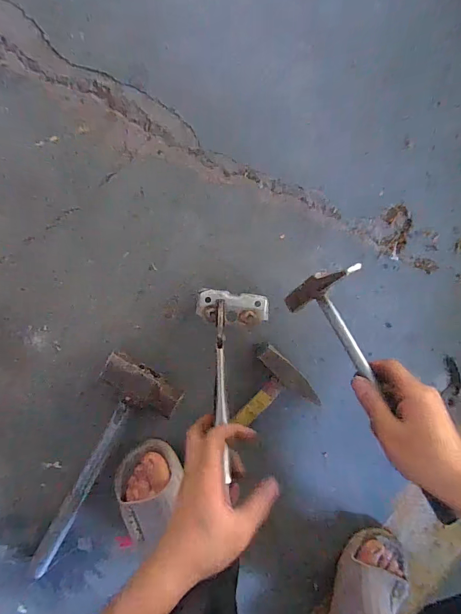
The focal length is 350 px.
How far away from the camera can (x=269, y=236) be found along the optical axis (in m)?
0.485

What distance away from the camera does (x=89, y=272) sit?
1.536 feet

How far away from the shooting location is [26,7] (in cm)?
42.0

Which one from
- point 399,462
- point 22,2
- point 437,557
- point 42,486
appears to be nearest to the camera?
point 399,462

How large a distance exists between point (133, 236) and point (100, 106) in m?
0.165

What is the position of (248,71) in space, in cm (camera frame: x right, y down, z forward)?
(2.2, -29.7, 44.1)

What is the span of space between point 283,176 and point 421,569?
25.96 inches

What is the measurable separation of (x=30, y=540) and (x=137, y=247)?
0.454m

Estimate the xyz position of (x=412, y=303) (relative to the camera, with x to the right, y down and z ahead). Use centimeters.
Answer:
(26.5, -0.6, 50.9)

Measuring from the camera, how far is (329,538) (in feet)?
1.813

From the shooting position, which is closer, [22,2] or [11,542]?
[22,2]

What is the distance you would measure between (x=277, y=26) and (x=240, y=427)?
479 millimetres

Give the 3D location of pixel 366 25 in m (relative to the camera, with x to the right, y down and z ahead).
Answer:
(0.171, -0.354, 0.439)

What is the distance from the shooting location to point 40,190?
44.7 cm

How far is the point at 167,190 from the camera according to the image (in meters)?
0.460

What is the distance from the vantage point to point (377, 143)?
0.472m

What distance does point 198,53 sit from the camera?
0.438 meters

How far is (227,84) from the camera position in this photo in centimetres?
44.4

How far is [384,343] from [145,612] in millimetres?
419

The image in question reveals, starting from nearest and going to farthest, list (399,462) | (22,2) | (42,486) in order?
(399,462) → (22,2) → (42,486)

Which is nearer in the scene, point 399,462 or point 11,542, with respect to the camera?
point 399,462

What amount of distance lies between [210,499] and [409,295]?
15.19 inches
